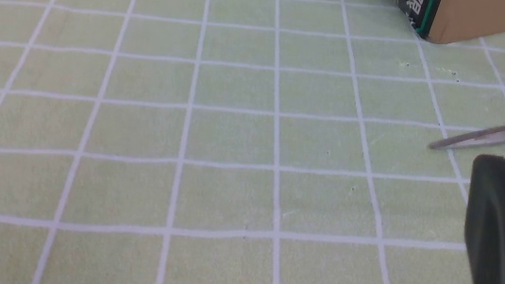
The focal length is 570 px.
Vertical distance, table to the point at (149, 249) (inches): 0.0
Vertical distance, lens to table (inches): 8.9
